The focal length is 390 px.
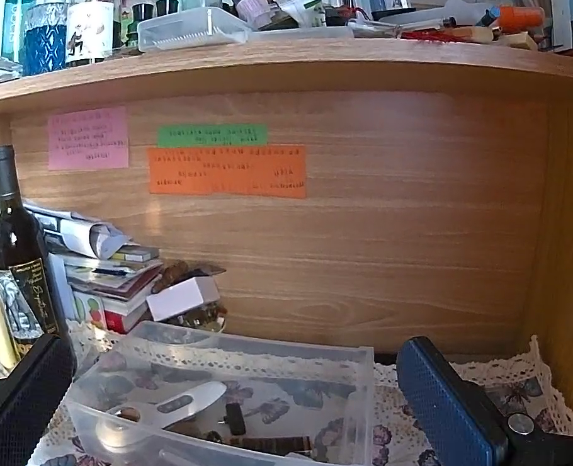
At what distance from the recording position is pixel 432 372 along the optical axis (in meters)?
0.094

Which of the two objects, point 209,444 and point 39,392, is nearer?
point 39,392

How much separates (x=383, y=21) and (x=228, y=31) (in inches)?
5.11

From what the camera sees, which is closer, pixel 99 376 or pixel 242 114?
pixel 99 376

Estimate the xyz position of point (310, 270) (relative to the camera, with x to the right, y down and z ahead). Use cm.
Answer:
(3.0, 4.7, 49.4)

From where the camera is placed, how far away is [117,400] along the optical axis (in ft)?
1.199

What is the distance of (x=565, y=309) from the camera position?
0.346 metres

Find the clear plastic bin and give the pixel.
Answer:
[363, 382]

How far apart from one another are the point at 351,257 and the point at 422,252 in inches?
3.58

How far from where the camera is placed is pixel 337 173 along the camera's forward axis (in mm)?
458

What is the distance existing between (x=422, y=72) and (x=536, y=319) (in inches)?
13.69

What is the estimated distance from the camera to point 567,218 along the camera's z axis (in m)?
0.355

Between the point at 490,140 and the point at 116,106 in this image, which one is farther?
the point at 116,106

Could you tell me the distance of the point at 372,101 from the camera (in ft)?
1.402

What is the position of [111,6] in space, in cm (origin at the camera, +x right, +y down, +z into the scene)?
(-14.8, -20.2, 27.6)

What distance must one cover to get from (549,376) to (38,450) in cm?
52.6

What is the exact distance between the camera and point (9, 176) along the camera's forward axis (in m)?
0.334

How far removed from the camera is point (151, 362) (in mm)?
424
